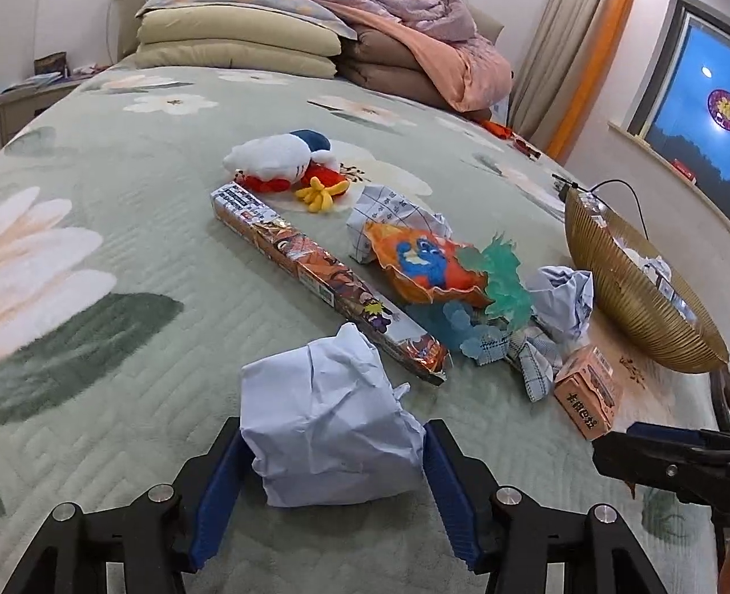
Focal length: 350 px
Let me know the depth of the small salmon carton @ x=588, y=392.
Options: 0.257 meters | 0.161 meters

0.161 meters

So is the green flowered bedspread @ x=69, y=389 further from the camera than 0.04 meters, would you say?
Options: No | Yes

Yes

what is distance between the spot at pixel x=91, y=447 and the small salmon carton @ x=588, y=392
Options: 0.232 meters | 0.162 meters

0.232 meters

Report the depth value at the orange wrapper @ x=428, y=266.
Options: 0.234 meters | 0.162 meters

0.162 meters

